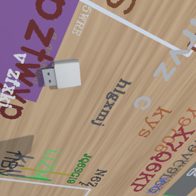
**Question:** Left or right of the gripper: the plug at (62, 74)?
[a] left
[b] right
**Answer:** a

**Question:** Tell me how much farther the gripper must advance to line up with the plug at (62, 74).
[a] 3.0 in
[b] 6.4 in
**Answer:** a

